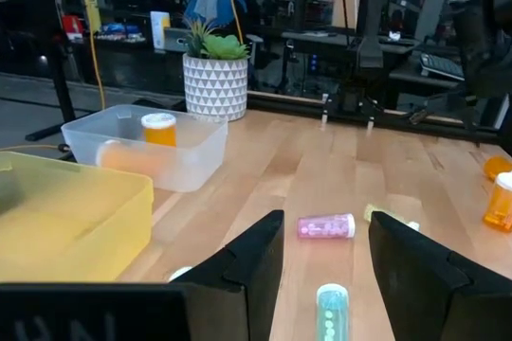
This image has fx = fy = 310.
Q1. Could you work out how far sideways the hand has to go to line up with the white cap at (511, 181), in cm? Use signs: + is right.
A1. 25.4

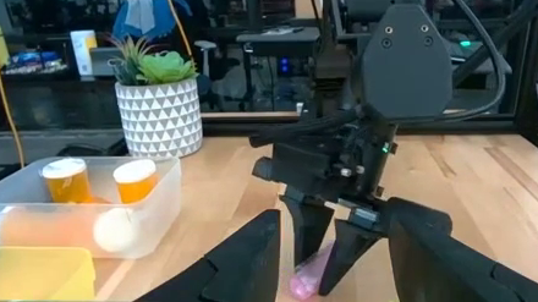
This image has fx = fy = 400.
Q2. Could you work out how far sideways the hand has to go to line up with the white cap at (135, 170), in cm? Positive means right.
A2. -20.1

